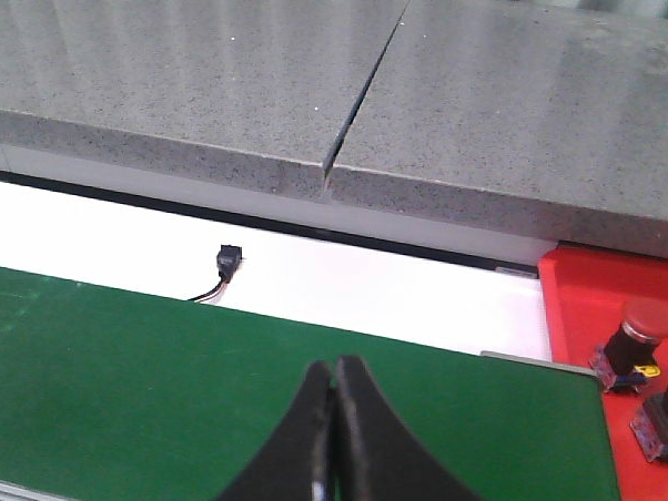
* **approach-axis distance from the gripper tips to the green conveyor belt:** 17.7 cm
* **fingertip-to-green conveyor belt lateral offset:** left by 12.4 cm
